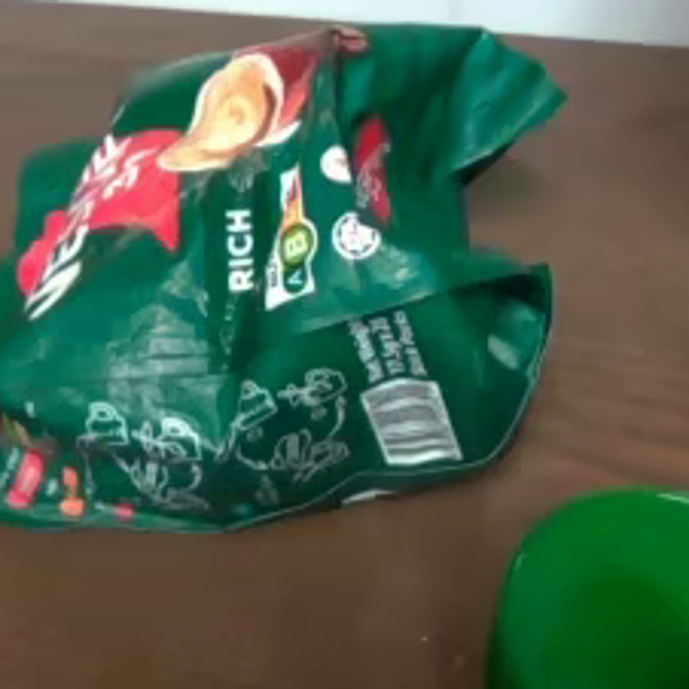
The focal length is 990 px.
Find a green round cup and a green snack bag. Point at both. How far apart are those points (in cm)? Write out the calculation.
Green round cup: at (666, 650), depth ≈ 18.0 cm
Green snack bag: at (245, 355), depth ≈ 27.3 cm
Gap across the image ≈ 9.6 cm
Depth gap = 27.3 - 18.0 = 9.3 cm
Straight-line distance = √(gap across the image² + depth gap²) = √(9.6² + 9.3²) = 13.4 cm
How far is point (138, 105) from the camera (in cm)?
38.6
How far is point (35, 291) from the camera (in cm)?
32.4
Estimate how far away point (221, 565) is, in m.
0.29
